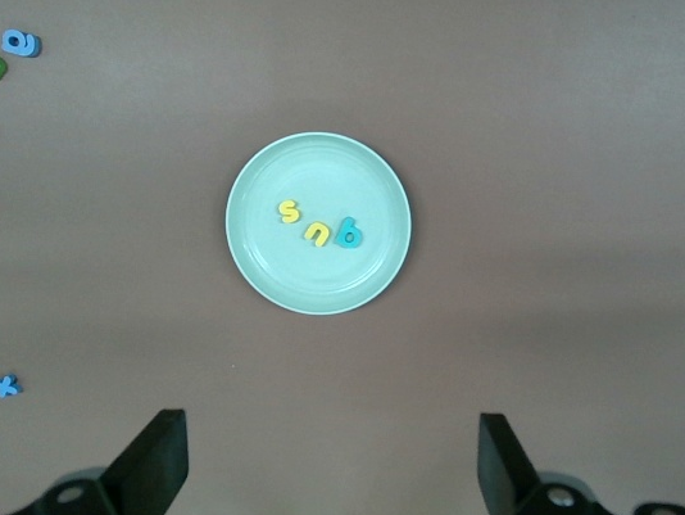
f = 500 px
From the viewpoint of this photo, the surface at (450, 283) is 56.7 centimeters away.
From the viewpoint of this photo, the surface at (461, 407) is 60.1 centimeters away.
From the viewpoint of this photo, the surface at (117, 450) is 64.6 centimeters away.
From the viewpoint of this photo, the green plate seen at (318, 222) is 55.3 centimeters away.
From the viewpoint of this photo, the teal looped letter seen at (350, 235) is 55.1 centimeters away.
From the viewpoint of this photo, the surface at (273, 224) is 55.8 centimeters away.
